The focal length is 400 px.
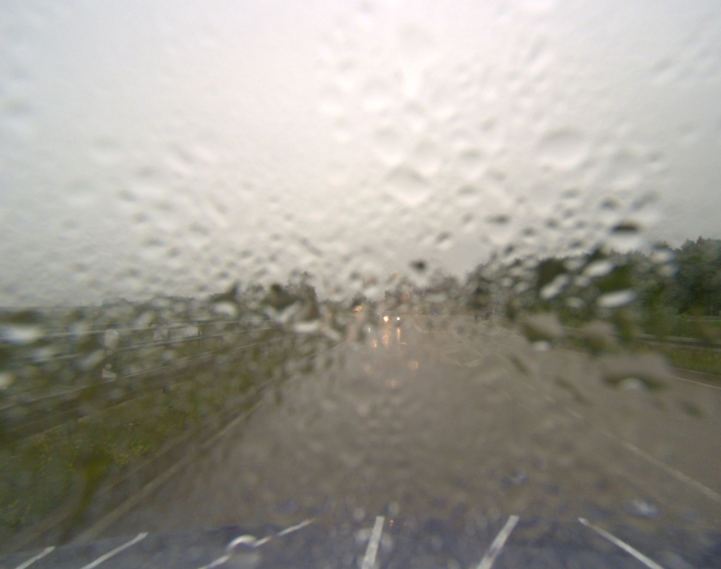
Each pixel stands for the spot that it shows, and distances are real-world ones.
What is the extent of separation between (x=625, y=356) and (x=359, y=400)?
9609 millimetres

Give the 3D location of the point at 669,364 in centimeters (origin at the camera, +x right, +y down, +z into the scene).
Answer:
(831, 213, 1006)

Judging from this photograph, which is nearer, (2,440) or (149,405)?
(2,440)

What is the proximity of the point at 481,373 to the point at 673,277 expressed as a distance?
8421cm

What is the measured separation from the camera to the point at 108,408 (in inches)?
178

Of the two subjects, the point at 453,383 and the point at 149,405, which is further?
the point at 453,383

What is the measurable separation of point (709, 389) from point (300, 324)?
94.0 feet

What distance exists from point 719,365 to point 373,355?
1052 centimetres

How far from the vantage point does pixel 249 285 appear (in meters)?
68.5

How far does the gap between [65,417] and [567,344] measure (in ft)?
60.0

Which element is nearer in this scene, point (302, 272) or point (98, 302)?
point (98, 302)

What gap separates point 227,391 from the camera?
7.50 metres

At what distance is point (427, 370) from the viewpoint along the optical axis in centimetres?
1071

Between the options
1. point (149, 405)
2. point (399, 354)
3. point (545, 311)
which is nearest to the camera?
point (149, 405)

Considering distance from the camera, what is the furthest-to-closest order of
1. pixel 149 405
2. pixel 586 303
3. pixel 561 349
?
pixel 586 303
pixel 561 349
pixel 149 405

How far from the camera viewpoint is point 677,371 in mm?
9535

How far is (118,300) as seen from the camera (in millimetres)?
4544

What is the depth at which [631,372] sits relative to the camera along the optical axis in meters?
10.3

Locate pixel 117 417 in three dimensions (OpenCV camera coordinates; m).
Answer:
(-2.77, 1.53, 4.56)

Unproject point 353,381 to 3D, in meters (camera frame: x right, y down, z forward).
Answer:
(-0.15, 2.37, 9.51)

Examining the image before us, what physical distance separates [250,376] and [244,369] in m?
0.76

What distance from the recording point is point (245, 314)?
3447cm

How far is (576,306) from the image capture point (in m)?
48.2
